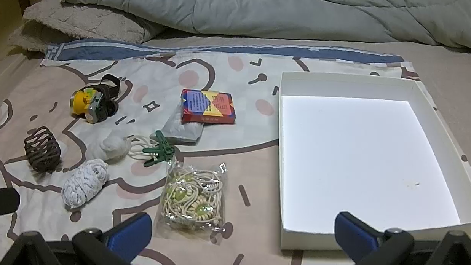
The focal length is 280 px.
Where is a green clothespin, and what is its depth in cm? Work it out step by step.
Position in the image: (164, 150)
Endpoints: (142, 151), (169, 143)
Size in pixels = √((169 − 142)² + (151 − 143)²) = 28 px
True size ≈ 4.4 cm
Depth = focal length × true size ÷ size in pixels = 280 × 4.4 ÷ 28 = 44.0 cm
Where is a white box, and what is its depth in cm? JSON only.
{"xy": [367, 147], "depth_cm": 42.3}
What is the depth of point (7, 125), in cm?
46.8
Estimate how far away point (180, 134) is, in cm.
45.4
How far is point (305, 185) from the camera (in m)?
0.381
